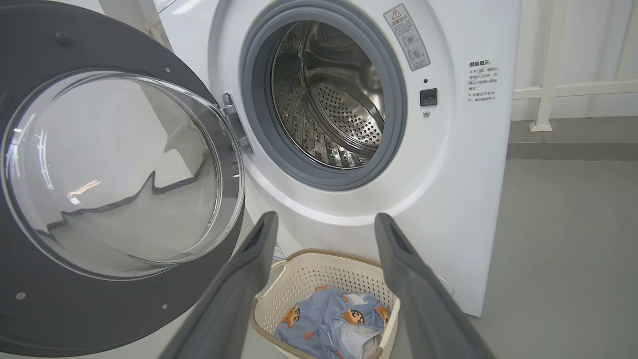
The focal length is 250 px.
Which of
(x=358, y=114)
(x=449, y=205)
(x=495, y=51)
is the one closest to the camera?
(x=495, y=51)

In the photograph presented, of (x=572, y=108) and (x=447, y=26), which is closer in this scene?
(x=447, y=26)

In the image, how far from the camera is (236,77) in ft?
1.563

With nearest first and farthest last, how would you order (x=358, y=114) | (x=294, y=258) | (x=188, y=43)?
1. (x=188, y=43)
2. (x=294, y=258)
3. (x=358, y=114)

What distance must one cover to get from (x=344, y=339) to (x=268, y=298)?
7.12 inches

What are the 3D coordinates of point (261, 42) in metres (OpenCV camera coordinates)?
(-0.092, -0.231, 0.409)

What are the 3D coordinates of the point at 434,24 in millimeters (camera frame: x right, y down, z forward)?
(135, -178, 274)

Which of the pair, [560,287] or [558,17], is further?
[558,17]

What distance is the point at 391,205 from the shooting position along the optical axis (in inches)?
17.71

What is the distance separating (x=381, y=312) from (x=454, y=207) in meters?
0.234

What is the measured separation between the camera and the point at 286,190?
1.898 feet

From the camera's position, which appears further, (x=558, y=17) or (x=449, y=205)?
(x=558, y=17)

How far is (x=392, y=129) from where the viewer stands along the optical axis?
0.371 m

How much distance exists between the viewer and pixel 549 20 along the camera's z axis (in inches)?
30.61

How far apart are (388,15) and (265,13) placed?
19.6cm

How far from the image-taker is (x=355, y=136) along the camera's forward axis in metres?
0.775

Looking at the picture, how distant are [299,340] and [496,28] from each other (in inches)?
22.90

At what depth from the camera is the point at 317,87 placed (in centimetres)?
73.2

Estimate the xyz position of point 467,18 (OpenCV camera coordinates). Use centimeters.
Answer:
(15.8, -16.9, 24.9)

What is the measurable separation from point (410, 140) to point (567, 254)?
540 mm

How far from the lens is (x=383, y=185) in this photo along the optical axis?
0.441 m

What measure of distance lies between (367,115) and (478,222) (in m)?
0.442

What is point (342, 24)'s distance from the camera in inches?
12.88
